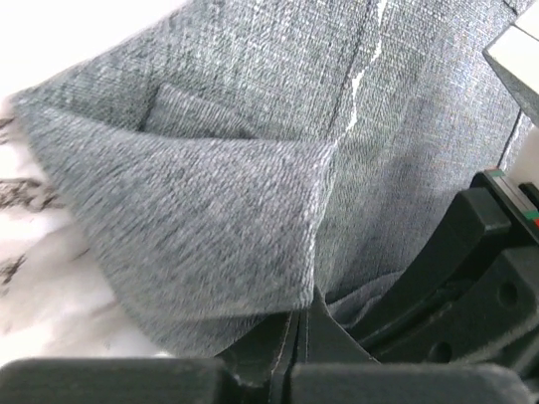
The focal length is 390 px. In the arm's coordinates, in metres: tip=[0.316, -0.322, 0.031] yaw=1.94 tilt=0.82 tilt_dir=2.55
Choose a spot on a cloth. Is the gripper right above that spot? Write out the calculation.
Cloth: at (254, 153)
Spot straight below the gripper: (282, 279)
Error right in the image ≈ -0.019 m
Error up in the image ≈ 0.056 m
Image right, in the arm's axes = (cos(yaw), sin(yaw)) = (cos(1.94), sin(1.94)) = (-0.361, 0.933)
Image up, in the arm's axes = (-sin(yaw), cos(yaw)) = (-0.933, -0.361)
Move = error right × image right + error up × image up = -0.019 × (-0.361, 0.933) + 0.056 × (-0.933, -0.361) = (-0.045, -0.038) m
Target = tip + move = (0.316, -0.322) + (-0.045, -0.038) = (0.271, -0.360) m
Distance to move = √((-0.045)² + (-0.038)²) = 0.059 m
Lined up (within 0.02 m)? 0.059 ≥ 0.02, so no
